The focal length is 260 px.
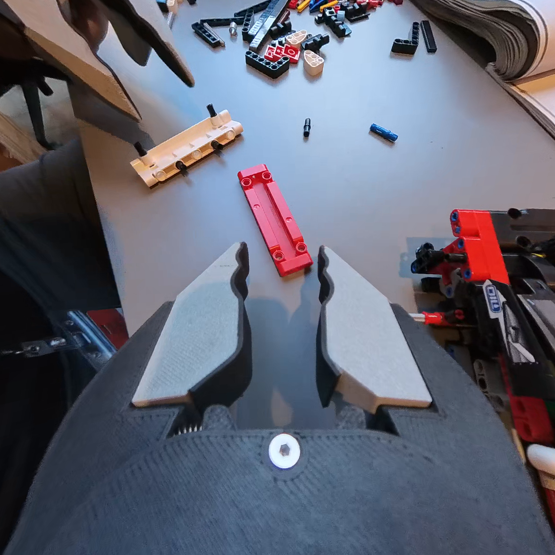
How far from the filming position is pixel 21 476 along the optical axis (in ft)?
0.519

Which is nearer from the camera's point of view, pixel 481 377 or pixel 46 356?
pixel 481 377

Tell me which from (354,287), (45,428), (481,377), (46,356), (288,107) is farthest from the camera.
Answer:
(288,107)

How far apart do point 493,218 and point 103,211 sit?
0.810ft

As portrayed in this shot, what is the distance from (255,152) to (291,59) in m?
0.116

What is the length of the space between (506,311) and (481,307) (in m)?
0.011

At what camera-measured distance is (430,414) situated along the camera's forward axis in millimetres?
60

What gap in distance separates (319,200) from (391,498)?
176 millimetres

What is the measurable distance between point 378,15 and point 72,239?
1.288 ft

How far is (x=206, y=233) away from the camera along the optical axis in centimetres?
18.5

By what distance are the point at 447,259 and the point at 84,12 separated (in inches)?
11.86

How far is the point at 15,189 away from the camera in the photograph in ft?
0.843

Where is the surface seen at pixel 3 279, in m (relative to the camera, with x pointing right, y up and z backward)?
(-0.220, -0.001, -0.213)

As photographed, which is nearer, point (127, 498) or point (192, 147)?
point (127, 498)

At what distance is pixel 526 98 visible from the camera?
0.214 m

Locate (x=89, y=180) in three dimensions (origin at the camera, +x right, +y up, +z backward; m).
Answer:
(-0.209, 0.109, -0.292)

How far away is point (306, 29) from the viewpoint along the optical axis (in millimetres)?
266

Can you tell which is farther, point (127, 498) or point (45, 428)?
point (45, 428)

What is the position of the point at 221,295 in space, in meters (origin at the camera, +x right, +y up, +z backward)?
(-0.021, -0.006, -0.097)

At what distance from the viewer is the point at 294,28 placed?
26.7 centimetres

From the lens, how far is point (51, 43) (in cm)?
14.9

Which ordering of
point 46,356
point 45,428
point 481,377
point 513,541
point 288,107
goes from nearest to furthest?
point 513,541
point 481,377
point 45,428
point 46,356
point 288,107

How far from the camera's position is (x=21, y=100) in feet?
4.045
